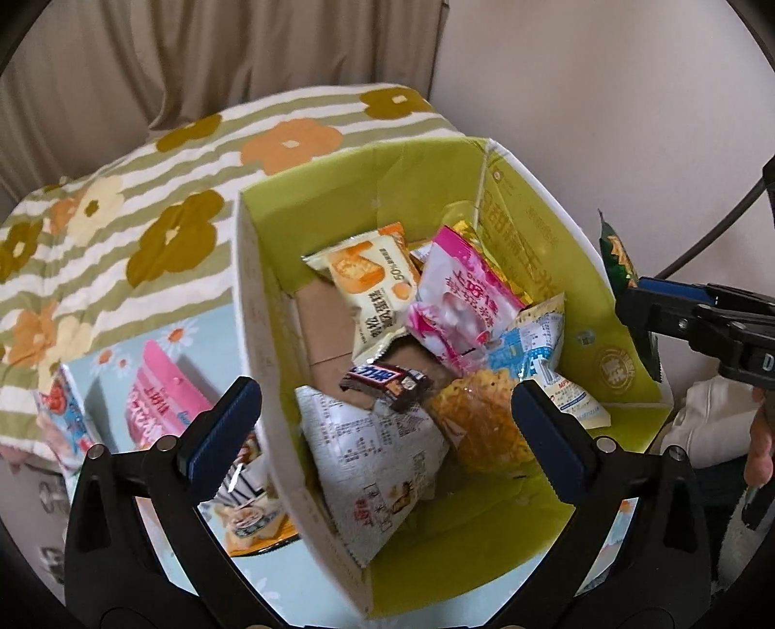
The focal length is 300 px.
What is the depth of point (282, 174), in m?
0.216
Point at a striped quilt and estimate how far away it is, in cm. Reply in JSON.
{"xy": [151, 215], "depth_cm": 58.9}
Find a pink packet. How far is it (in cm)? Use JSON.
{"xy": [464, 307], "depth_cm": 21.7}
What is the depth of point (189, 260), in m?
0.531
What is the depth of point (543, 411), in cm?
8.4
